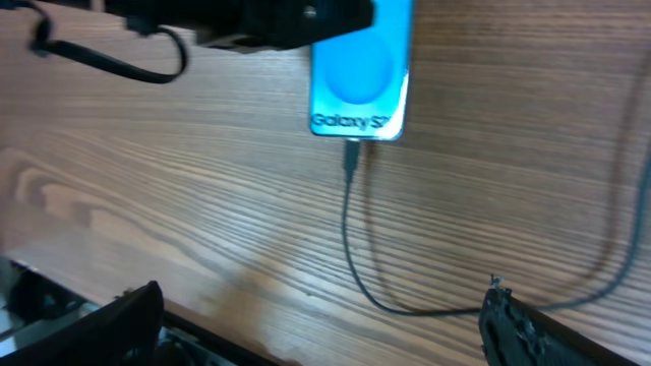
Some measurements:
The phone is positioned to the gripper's right.
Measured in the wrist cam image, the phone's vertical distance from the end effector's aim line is 2.1 in up.
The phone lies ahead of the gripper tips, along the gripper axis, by 7.3 in.
